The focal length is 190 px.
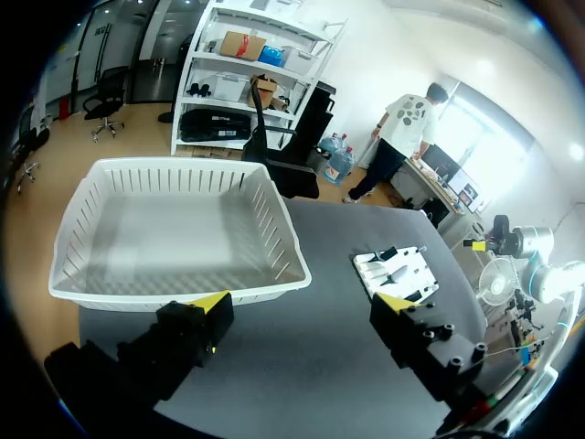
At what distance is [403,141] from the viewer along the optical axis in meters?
1.444

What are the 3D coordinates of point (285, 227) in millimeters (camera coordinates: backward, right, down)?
(-268, -22, 5)

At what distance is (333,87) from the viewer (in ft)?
5.901

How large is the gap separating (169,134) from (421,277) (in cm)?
248.3

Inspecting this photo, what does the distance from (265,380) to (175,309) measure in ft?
0.625

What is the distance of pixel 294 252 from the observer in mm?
247

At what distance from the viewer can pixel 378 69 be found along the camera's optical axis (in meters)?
1.798

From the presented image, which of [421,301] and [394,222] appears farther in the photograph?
[394,222]

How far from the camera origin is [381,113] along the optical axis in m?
2.407

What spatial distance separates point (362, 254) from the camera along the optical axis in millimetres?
401

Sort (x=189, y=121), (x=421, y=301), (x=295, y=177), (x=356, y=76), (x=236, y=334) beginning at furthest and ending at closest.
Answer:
1. (x=356, y=76)
2. (x=189, y=121)
3. (x=295, y=177)
4. (x=421, y=301)
5. (x=236, y=334)

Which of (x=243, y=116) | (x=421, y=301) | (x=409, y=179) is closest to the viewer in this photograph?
(x=421, y=301)

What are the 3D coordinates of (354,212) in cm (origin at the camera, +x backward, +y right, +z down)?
(-52.3, 14.8, -3.1)

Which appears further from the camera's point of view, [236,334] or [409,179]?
[409,179]

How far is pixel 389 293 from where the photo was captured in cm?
35.5

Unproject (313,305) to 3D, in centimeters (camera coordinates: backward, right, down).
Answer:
(-28.2, 2.0, 12.8)

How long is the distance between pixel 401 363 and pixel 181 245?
11.85 inches

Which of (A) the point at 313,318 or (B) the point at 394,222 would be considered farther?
(B) the point at 394,222

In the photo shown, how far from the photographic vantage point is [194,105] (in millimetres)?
1373

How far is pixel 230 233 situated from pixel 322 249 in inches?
6.90

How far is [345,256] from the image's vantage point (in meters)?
0.388

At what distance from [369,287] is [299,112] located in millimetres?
1780

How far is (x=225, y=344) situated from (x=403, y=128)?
1.859m
